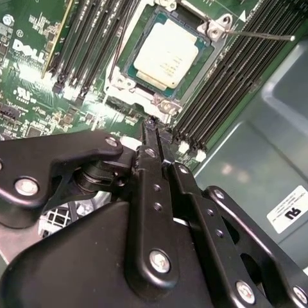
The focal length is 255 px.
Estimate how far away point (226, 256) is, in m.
0.076
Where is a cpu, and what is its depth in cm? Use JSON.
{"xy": [166, 54], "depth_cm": 20.3}
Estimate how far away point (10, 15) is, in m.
0.192
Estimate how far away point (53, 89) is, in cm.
20.5
